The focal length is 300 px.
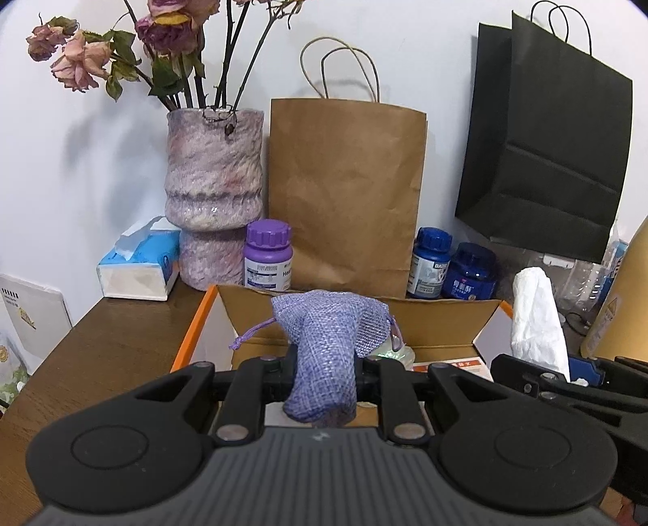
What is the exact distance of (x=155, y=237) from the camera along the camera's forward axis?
39.5 centimetres

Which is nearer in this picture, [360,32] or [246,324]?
[246,324]

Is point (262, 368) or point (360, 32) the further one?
point (360, 32)

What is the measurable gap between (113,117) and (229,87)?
0.231m

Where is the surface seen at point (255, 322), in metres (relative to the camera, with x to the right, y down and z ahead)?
(-0.069, 0.055, 0.304)

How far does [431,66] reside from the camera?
0.349 metres

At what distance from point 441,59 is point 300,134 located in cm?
24.8

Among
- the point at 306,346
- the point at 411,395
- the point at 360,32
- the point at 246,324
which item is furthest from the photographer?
the point at 360,32

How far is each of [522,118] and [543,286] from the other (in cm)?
26.1

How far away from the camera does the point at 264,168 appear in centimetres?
40.3

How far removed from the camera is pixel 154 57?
256 millimetres

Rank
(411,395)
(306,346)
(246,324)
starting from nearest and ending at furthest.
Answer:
1. (411,395)
2. (306,346)
3. (246,324)

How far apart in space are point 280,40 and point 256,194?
23.7 cm

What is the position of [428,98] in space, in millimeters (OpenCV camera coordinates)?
(156, -251, 373)

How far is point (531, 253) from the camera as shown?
35.6 centimetres

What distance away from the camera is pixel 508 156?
30.0cm

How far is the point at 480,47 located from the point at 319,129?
11.18 inches

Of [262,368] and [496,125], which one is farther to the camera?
[496,125]

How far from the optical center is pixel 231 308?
0.293 meters

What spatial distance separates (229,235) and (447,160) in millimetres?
335

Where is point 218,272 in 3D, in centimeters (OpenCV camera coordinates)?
(-13.7, 0.4, 38.4)

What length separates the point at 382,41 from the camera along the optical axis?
33.6 centimetres

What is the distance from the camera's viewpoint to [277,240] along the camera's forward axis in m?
0.352
